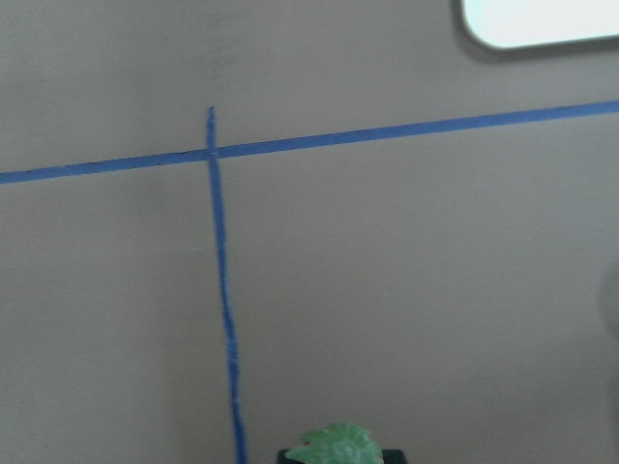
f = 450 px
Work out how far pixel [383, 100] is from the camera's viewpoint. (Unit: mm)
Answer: 382 mm.
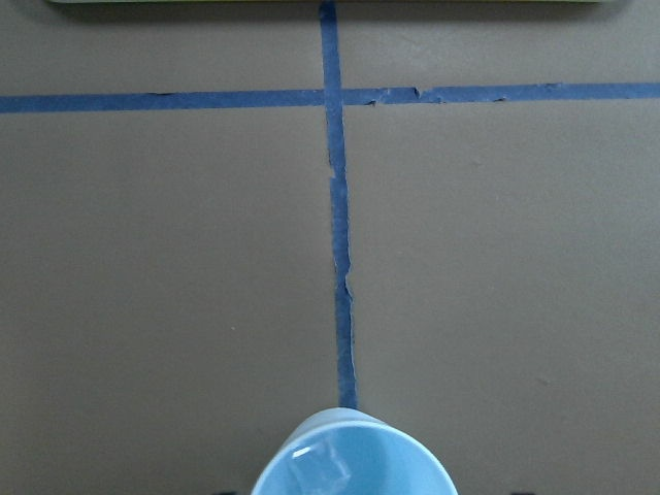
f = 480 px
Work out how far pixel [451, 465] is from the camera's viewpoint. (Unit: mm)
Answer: 250 mm.
